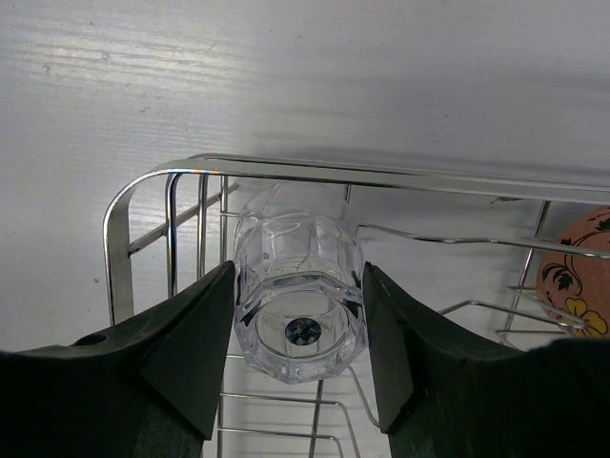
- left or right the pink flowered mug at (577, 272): right
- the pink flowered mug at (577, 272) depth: 0.182 m
